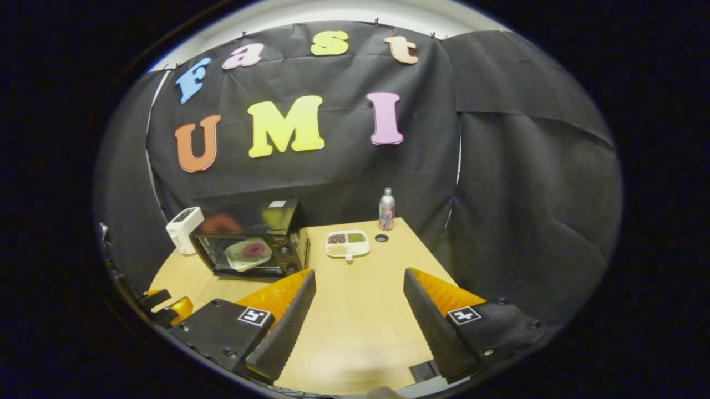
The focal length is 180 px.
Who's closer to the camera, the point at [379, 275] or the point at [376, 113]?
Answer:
point at [379, 275]
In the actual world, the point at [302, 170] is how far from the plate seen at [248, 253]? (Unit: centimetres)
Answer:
47.1
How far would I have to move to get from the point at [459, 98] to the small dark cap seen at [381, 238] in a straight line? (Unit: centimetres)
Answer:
96.3
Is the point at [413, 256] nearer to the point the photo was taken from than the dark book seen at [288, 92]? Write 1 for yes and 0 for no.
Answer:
Not in frame
